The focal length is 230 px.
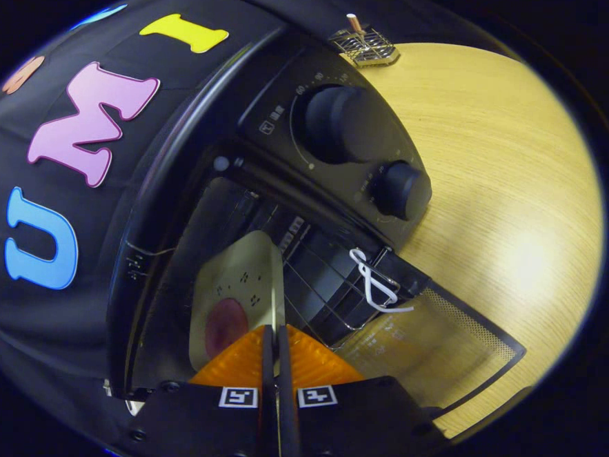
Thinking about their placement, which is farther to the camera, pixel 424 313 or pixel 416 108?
pixel 416 108

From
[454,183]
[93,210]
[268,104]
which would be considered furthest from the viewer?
[93,210]

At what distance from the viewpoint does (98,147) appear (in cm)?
35.2

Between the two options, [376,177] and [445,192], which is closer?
[376,177]

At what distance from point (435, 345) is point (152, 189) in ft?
0.69

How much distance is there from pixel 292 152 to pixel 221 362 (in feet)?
0.36

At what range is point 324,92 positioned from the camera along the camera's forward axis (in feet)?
0.23

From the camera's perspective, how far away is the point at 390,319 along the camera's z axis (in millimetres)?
171

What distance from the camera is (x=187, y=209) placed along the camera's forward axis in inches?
2.67

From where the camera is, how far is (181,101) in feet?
1.44

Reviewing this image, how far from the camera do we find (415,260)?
180mm

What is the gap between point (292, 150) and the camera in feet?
0.25

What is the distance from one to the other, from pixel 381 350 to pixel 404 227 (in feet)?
0.40

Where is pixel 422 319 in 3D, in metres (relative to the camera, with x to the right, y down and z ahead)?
(0.100, 0.082, 0.153)

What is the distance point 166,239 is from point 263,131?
0.05 m

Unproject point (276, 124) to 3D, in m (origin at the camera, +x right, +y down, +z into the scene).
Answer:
(-0.008, -0.041, 0.069)

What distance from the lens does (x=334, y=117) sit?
0.07m
